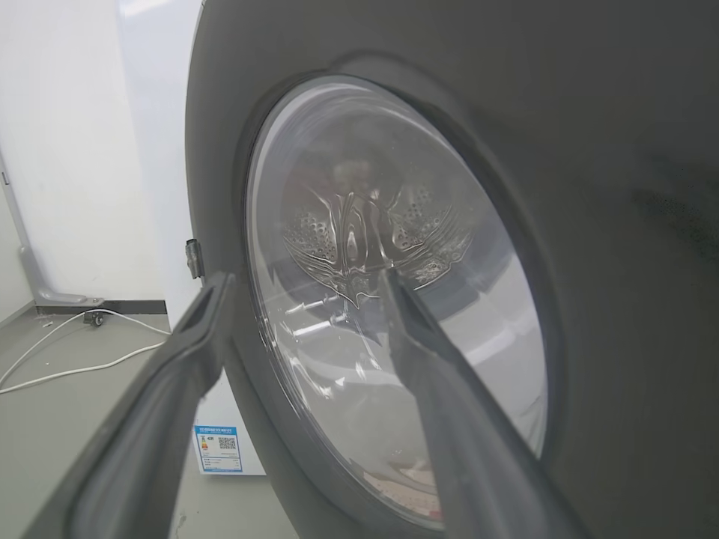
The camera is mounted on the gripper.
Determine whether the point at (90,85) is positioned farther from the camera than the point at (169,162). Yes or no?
Yes.
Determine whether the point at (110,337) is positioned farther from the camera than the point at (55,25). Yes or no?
Yes.
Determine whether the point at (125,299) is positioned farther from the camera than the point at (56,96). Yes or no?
Yes.
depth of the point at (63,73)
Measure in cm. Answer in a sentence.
It's roughly 81.0 centimeters from the lens.
